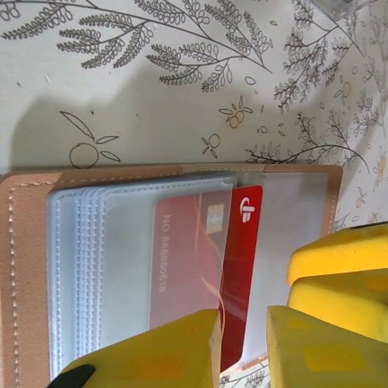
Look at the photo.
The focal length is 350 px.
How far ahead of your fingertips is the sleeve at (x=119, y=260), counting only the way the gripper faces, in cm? ~1.7 centimeters.
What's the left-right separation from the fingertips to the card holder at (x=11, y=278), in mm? Left 62 millimeters.
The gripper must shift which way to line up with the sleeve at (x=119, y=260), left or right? Left.
